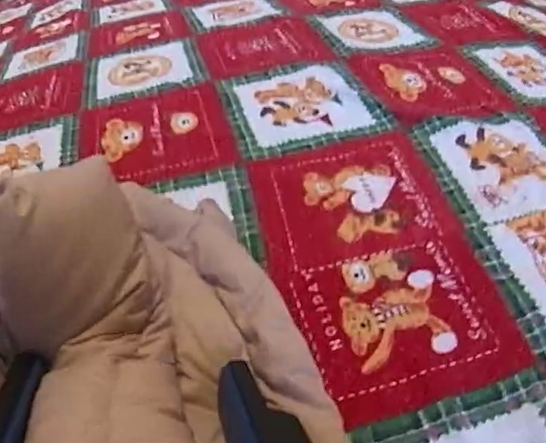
The depth of point <138, 88> is 32 centimeters.
Out of point <416, 36> and point <422, 303>, closest to the camera is point <422, 303>.
The distance from the camera to point <280, 333> is 12 centimeters.
Point <85, 156> sits 27 centimeters from the camera.
From the lens, point <72, 119> is about 30 centimeters away.
